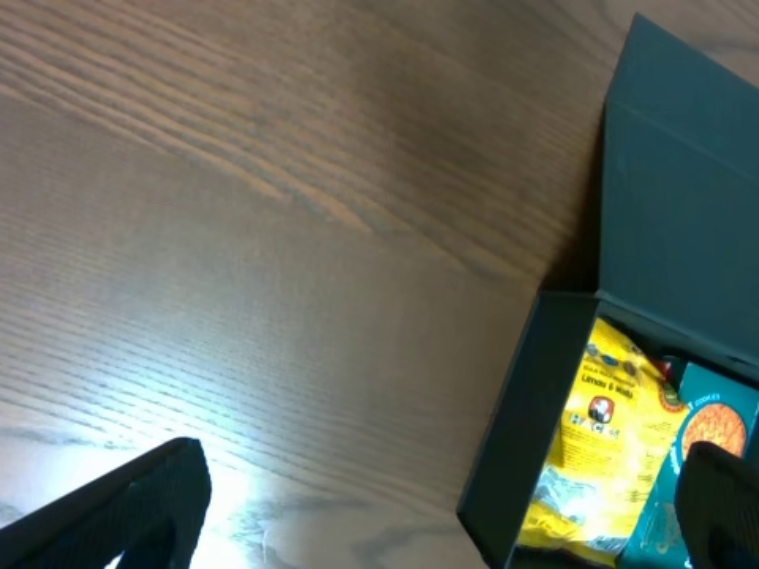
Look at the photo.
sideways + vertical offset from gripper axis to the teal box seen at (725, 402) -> right: 21.7 centimetres and down: 17.7 centimetres
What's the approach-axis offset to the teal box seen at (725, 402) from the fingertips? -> around 23.8 centimetres
